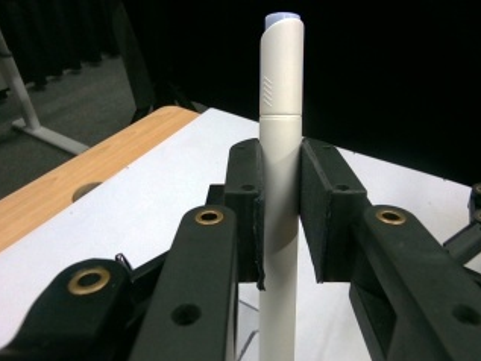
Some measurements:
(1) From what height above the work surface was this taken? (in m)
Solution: 0.269
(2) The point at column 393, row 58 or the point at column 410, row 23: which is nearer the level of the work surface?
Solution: point at column 393, row 58
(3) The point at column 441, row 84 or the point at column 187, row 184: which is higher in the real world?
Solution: point at column 441, row 84
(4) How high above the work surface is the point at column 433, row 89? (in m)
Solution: 0.042
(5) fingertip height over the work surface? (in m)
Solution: 0.196
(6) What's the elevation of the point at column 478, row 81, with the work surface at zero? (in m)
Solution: 0.075
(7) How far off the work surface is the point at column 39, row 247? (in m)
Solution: 0.000
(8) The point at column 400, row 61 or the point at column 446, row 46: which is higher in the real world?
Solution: point at column 446, row 46
